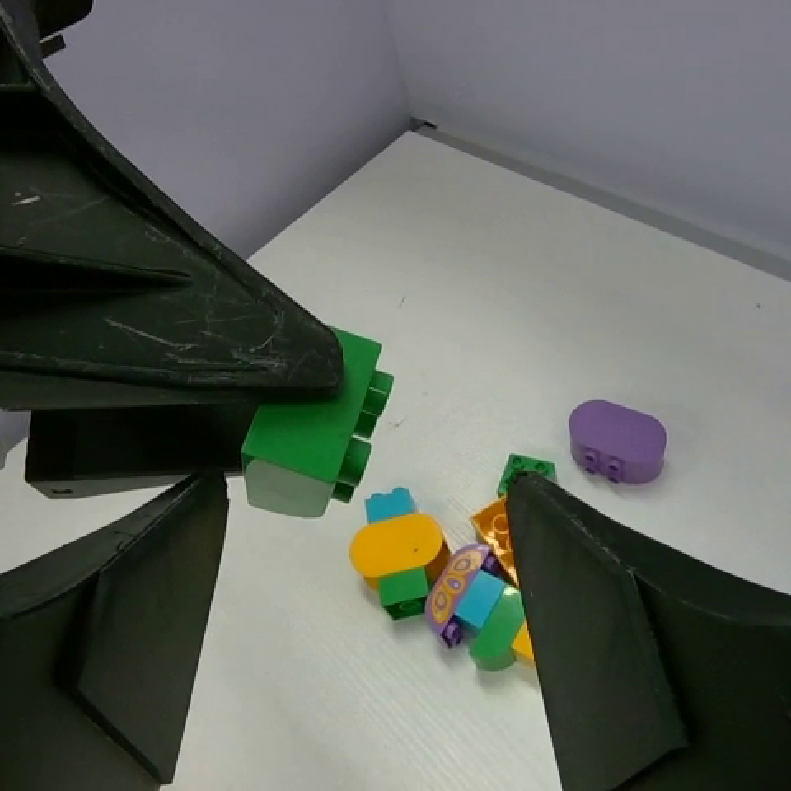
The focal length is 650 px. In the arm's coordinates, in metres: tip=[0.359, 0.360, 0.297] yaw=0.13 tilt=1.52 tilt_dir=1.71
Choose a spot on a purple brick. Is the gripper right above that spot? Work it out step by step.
Purple brick: at (617, 442)
Spot straight below the gripper: (363, 483)
Offset right in the picture ≈ 0.097 m
Offset up in the picture ≈ 0.159 m
Picture right, in the arm's axes = (cos(yaw), sin(yaw)) = (cos(0.13), sin(0.13)) = (0.992, 0.130)
Picture up, in the arm's axes = (-sin(yaw), cos(yaw)) = (-0.130, 0.992)
Move = offset right · picture right + offset up · picture up = 0.097 · (0.992, 0.130) + 0.159 · (-0.130, 0.992) = (0.076, 0.170) m
Goal = tip + move = (0.359, 0.360) + (0.076, 0.170) = (0.435, 0.530) m
Distance to move = √(0.076² + 0.170²) = 0.186 m
Lined up (within 0.02 m)? 0.186 ≥ 0.02, so no
